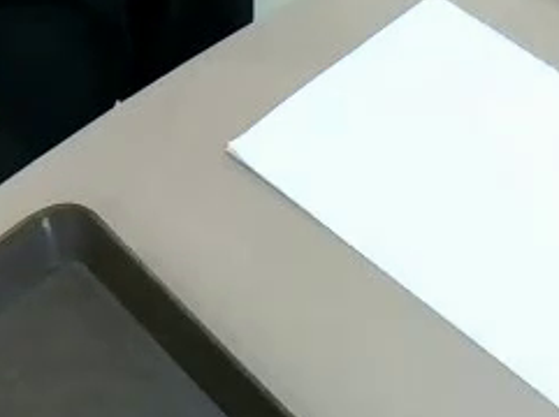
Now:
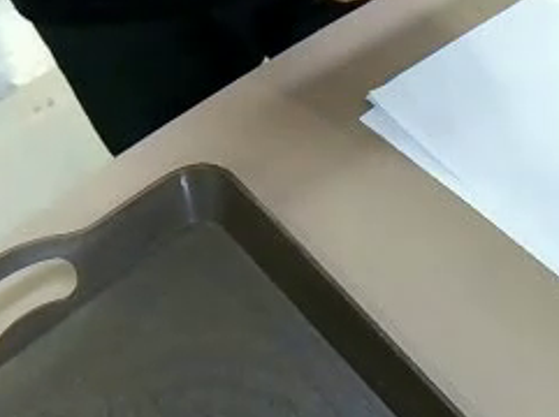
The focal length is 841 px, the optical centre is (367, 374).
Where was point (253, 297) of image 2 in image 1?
[121, 340]
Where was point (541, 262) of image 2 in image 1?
[415, 293]
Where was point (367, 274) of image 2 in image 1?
[236, 312]
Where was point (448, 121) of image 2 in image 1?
[319, 151]
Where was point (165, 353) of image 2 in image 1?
[34, 400]
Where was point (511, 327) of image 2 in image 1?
[385, 361]
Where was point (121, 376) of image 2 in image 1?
out of view
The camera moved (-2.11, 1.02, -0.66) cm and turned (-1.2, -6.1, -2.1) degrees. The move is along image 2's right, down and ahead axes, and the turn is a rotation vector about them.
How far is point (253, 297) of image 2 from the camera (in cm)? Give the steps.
In image 1: (121, 340)
Lens distortion: too large to triangulate
Estimated depth ≈ 45.5 cm
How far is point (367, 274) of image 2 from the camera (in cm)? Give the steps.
In image 1: (236, 312)
Lens distortion: small
Corrected for the turn = (236, 312) rotated by (1.2, 6.1, 2.1) degrees = (329, 292)
Parallax in x = 329 - 367 = -38 px
Pixels from centre = 329 - 367 = -38 px
Depth = (focal length * move right - pixels from centre * move ahead) / parallax = (841 * (-2.11) - (-38) * (-0.66)) / (-38) = (-1774.51 - 25.08) / (-38) = -1799.59 / (-38) = 47.4 cm
